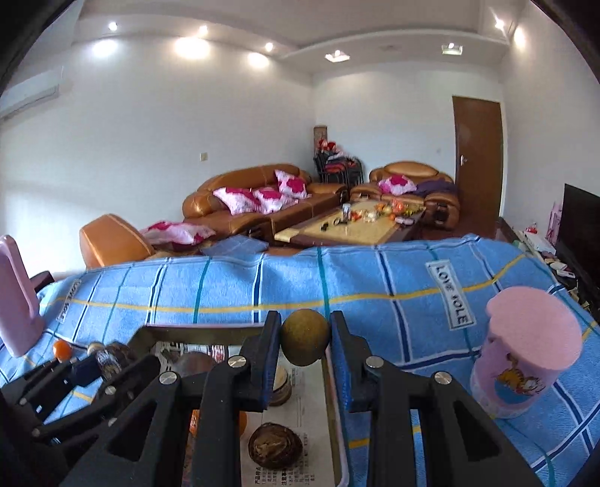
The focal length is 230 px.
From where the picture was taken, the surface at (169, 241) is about 1.23m away.
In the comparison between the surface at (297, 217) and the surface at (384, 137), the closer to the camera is the surface at (297, 217).
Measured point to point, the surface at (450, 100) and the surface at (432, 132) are 0.74m apart.
